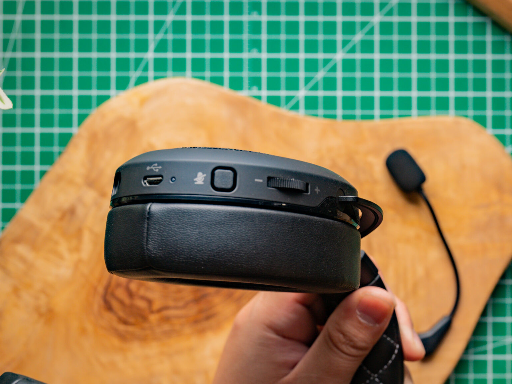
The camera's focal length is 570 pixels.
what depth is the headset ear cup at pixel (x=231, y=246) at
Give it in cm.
about 18.2 cm
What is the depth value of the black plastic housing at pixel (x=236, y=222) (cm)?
about 18.4 cm
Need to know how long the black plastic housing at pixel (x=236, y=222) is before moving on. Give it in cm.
about 8.7 cm
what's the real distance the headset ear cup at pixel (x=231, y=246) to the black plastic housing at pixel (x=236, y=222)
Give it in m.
about 0.008 m
